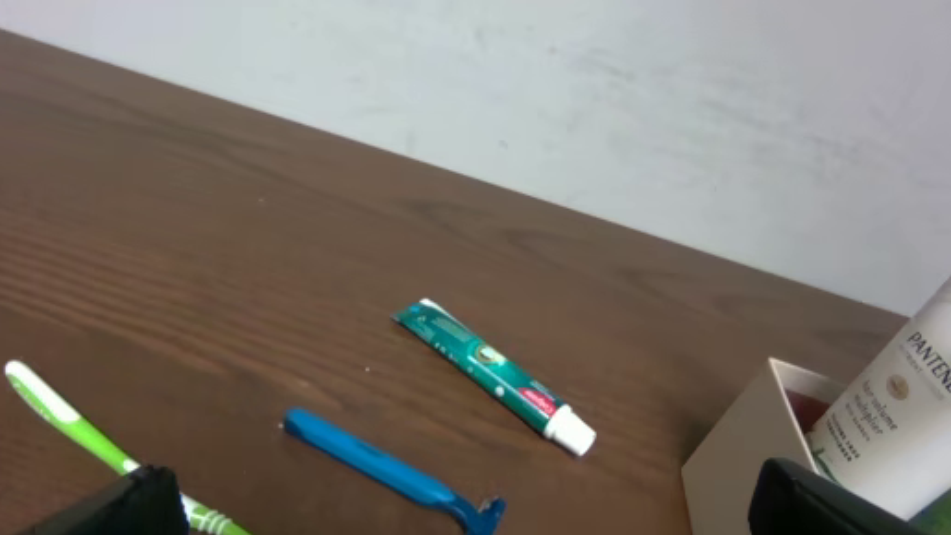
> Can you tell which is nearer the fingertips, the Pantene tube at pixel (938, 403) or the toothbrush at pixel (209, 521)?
the toothbrush
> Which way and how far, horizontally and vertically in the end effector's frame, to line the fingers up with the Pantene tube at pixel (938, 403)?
19.3 cm right; 7.4 cm down
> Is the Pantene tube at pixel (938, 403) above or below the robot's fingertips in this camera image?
above
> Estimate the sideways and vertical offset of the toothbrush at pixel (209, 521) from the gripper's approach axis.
10.0 cm left; 12.5 cm down
